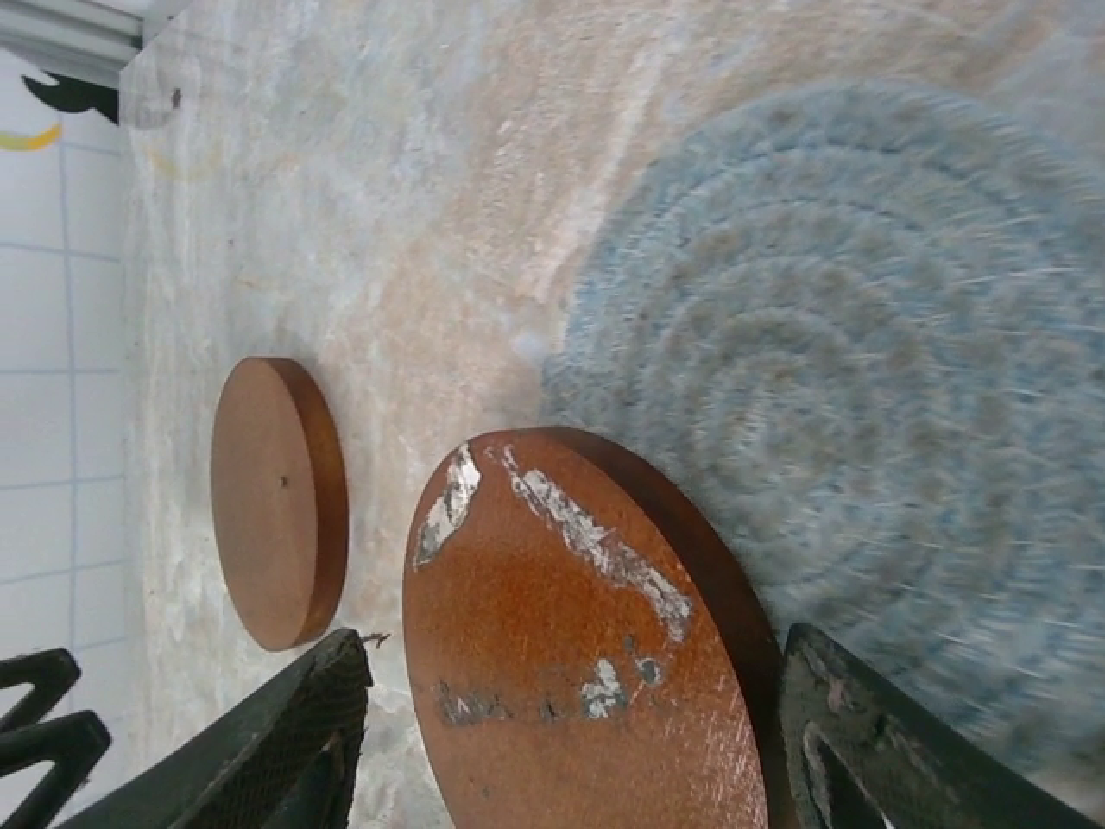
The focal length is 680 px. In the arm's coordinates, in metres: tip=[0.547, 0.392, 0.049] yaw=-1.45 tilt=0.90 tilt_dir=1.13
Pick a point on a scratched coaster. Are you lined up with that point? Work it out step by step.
Scratched coaster: at (570, 638)
Spot straight below the gripper: (636, 639)
Error right in the image ≈ -0.015 m
Error up in the image ≈ -0.003 m
Image right, in the arm's axes = (cos(yaw), sin(yaw)) = (cos(-1.45), sin(-1.45)) = (0.121, -0.993)
Image up, in the arm's axes = (-sin(yaw), cos(yaw)) = (0.993, 0.121)
Move = error right × image right + error up × image up = -0.015 × (0.121, -0.993) + (-0.003) × (0.993, 0.121) = (-0.005, 0.015) m
Goal = tip + move = (0.547, 0.392) + (-0.005, 0.015) = (0.542, 0.407) m
Distance to move = √((-0.005)² + 0.015²) = 0.016 m
Lined up (within 0.02 m)? 0.016 < 0.02, so yes
